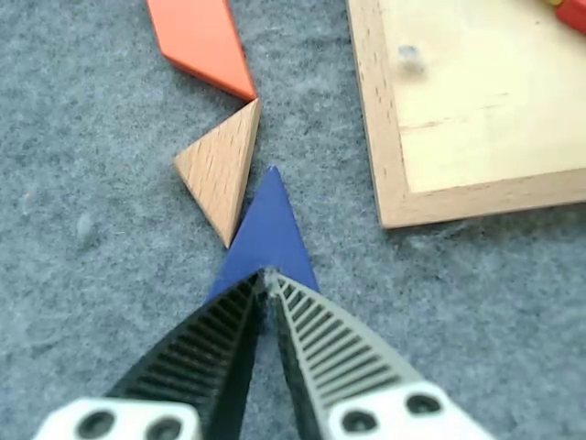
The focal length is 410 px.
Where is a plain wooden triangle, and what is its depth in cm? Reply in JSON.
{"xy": [221, 170], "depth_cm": 13.1}
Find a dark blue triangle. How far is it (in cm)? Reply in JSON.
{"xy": [268, 228], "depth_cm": 13.0}
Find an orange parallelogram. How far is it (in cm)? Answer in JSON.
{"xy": [199, 41], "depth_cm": 13.4}
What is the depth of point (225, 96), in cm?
14.2
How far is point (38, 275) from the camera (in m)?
0.146
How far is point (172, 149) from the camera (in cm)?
14.3
